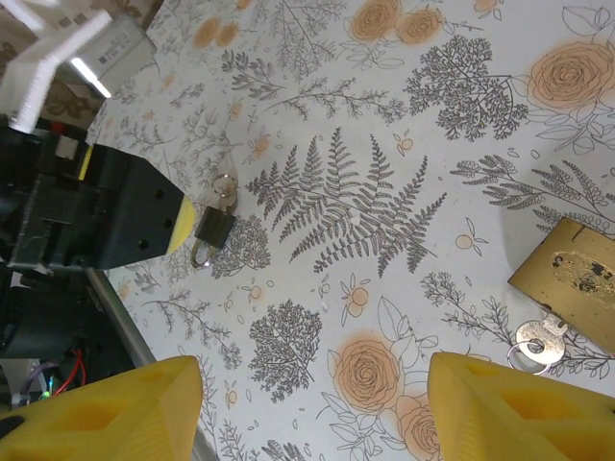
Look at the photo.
Query: The point at (110, 69) — depth?
A) 11.3 cm B) 4.3 cm C) 7.0 cm D) 18.4 cm
Result: D)
Query: From the camera, how far is the point at (559, 385)?
A) 3.3 cm B) 7.1 cm
Result: B)
Query: Camera-to-point at (527, 422) range?
A) 11.4 cm B) 6.0 cm C) 3.2 cm D) 1.7 cm
Result: B)
Query: Estimate how far from the lens the point at (336, 315) is.
A) 23.0 cm B) 37.3 cm C) 60.5 cm D) 14.2 cm
Result: A)
